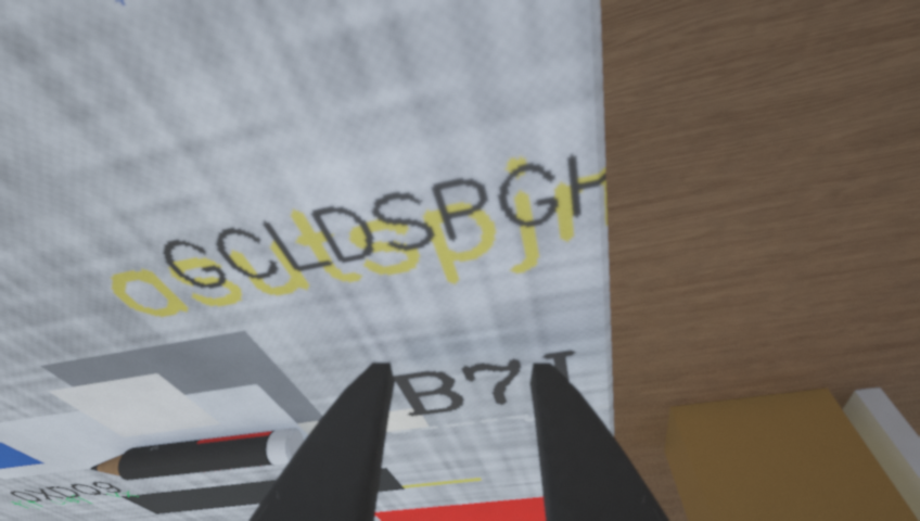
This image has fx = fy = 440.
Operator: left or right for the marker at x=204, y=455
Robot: Hmm, left.
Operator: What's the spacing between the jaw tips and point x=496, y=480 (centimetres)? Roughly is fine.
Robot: Around 10 centimetres, I'd say.
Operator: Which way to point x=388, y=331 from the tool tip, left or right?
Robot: Point x=388, y=331? left.
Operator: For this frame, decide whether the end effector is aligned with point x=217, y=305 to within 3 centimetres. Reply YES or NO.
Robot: NO
